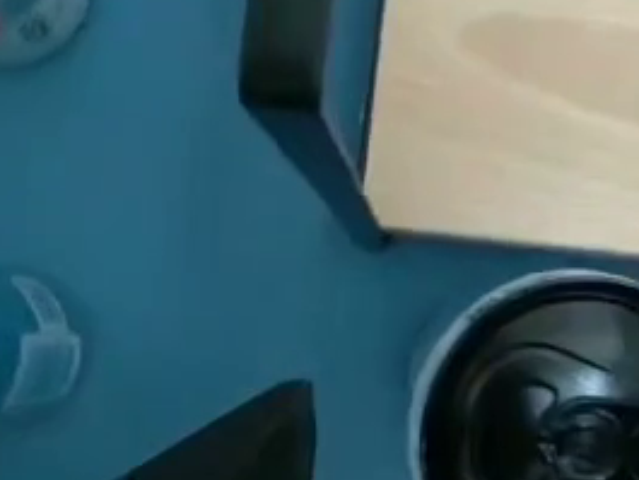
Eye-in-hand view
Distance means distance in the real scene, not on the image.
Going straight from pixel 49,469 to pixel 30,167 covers 10.0cm.
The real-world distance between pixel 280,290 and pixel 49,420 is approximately 8.6cm.
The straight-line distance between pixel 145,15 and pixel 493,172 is 13.5cm.
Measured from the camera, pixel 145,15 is 28.8cm away.
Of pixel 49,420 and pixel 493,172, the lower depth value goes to pixel 493,172.
